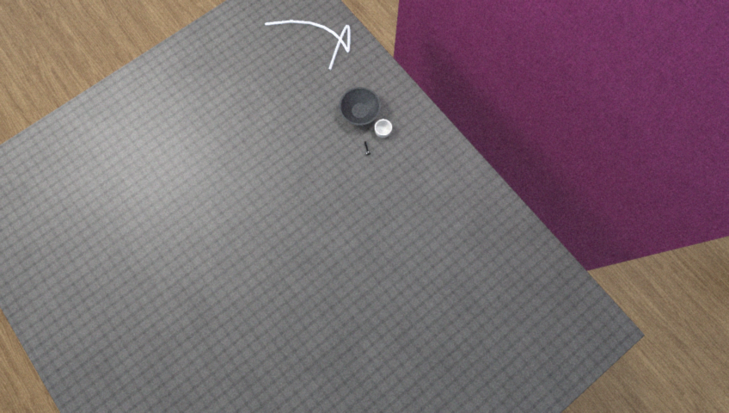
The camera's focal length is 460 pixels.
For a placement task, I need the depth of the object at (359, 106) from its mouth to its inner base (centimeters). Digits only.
2
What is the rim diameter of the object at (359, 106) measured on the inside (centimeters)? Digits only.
8
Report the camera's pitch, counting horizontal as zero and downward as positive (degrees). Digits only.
75
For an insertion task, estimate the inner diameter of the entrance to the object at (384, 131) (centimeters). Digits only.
3
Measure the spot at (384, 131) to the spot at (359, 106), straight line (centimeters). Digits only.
7
